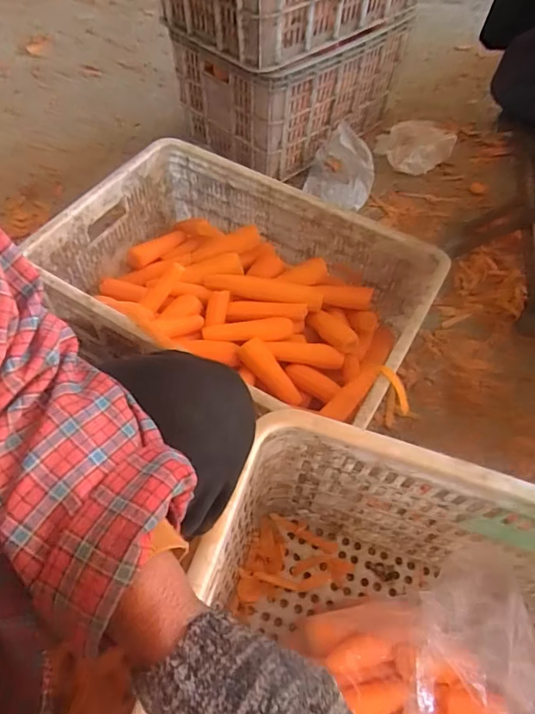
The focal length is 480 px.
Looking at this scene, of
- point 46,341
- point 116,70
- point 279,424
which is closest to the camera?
point 46,341

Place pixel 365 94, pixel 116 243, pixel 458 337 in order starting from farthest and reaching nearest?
1. pixel 365 94
2. pixel 458 337
3. pixel 116 243

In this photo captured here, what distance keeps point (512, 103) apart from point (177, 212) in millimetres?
546

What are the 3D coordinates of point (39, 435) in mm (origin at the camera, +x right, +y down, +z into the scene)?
(-122, 42, 255)

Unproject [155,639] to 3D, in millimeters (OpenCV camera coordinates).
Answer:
(-51, 129, 217)

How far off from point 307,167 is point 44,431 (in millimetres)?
966

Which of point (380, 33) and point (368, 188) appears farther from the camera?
point (368, 188)

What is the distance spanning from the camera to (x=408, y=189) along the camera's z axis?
107.2 centimetres

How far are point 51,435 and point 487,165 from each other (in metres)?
1.128

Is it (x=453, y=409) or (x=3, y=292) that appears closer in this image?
(x=3, y=292)

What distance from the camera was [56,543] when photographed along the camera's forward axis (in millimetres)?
234

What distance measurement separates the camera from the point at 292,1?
738 mm

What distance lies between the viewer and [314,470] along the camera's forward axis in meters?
0.548

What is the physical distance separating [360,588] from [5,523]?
0.552 metres

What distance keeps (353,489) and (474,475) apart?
15.1 centimetres

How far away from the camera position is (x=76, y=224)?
69.7 cm

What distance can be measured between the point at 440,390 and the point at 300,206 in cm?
39.9

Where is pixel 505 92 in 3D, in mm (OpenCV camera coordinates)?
(321, -356, 649)

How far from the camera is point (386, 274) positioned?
72.6 cm

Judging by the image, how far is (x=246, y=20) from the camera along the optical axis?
2.587 ft

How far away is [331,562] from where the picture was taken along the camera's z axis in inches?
26.65

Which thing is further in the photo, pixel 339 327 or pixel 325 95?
pixel 325 95

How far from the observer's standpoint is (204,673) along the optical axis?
7.96 inches
